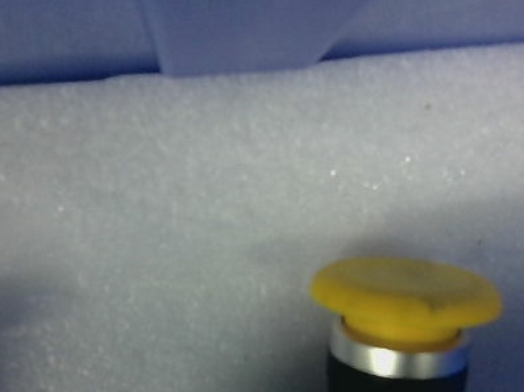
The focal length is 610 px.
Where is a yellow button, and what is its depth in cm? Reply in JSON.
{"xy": [410, 304], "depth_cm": 11.4}
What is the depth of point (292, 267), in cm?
13.8
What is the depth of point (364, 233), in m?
0.139
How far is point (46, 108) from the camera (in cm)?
12.8
